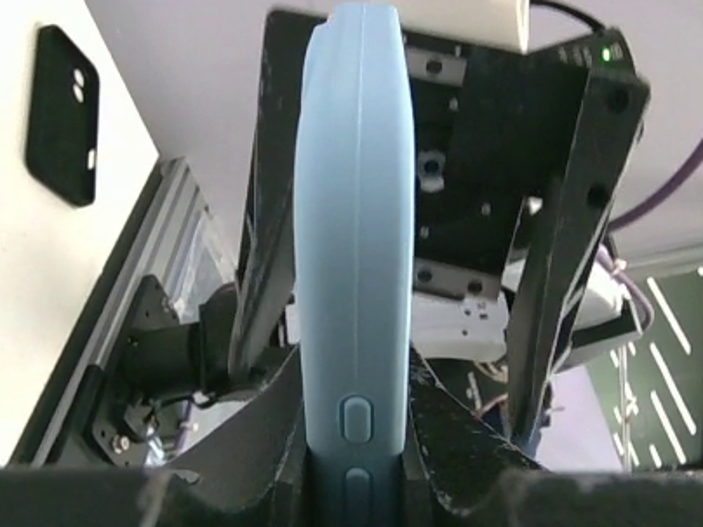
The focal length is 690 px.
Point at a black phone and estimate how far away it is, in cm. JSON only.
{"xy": [61, 134], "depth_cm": 56.3}
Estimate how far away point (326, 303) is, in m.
0.07
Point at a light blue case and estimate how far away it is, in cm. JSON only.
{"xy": [355, 134], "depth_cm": 7.3}
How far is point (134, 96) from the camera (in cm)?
77.5
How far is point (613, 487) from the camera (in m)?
0.03
